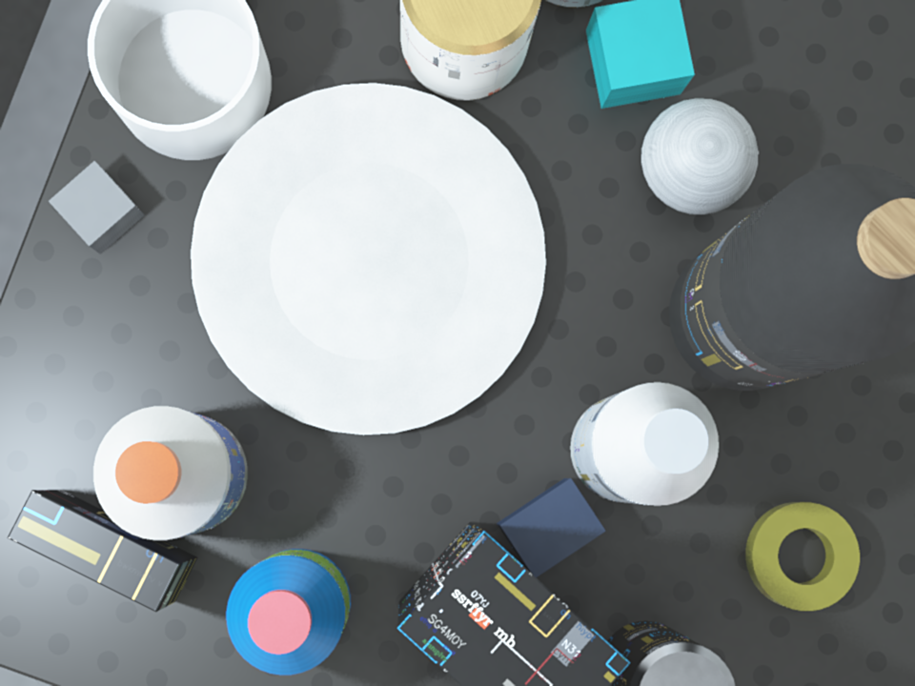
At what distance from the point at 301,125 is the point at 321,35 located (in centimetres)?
5.9

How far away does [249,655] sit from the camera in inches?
32.82

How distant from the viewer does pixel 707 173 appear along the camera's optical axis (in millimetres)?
902

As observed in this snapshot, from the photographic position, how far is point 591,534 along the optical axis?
90.8cm

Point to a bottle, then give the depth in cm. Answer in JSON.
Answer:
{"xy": [169, 473], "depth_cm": 79.0}

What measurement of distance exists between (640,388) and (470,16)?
0.696 feet

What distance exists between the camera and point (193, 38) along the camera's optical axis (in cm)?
95.7

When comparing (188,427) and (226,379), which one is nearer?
(188,427)

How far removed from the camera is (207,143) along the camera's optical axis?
3.012 feet

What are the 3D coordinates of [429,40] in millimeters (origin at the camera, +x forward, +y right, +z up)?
(857, -15, 157)

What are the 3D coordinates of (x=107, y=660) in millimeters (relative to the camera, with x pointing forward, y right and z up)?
(931, -197, -179)

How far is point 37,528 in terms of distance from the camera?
86.2 cm

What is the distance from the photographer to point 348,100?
944 mm

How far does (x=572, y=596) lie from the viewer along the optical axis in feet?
3.089

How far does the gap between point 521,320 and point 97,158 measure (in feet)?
0.859

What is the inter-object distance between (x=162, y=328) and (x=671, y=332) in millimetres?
293

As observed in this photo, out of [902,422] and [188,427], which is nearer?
[188,427]

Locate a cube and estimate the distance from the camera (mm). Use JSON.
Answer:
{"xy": [639, 51], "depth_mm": 921}
